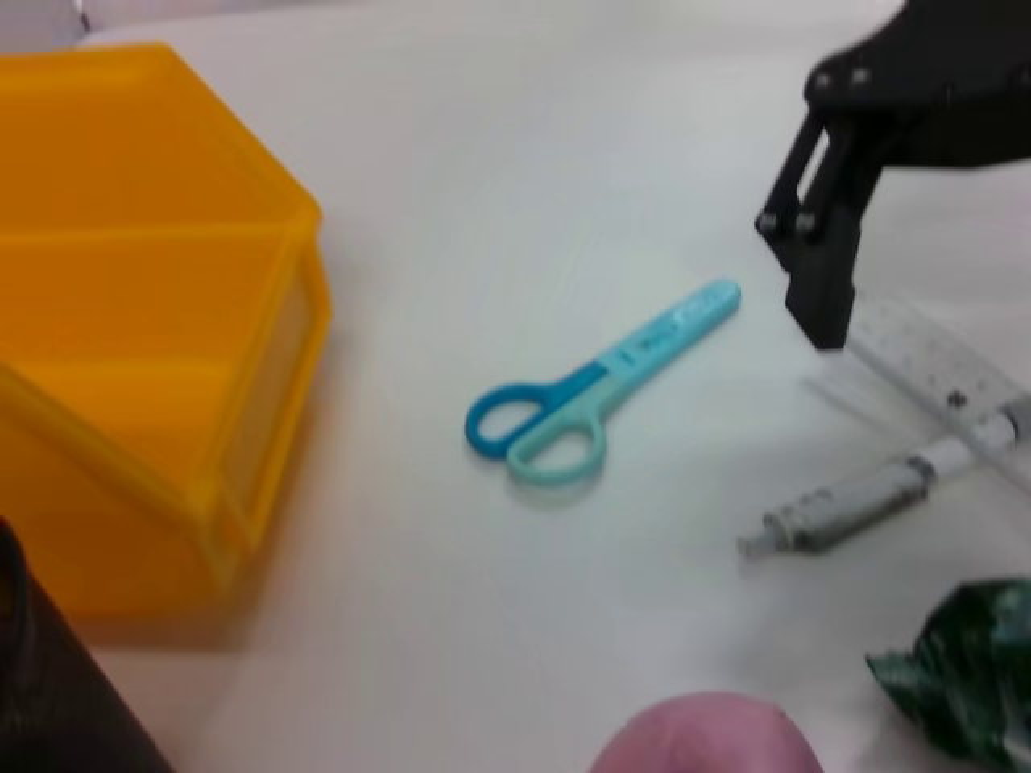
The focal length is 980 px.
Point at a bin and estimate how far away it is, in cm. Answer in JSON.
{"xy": [147, 322], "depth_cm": 36.3}
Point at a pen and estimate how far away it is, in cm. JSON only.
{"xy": [870, 501], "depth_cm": 29.1}
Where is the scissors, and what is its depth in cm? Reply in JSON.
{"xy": [604, 388], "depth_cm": 33.7}
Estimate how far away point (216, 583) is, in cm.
26.4
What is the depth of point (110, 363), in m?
0.376
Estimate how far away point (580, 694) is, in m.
0.266
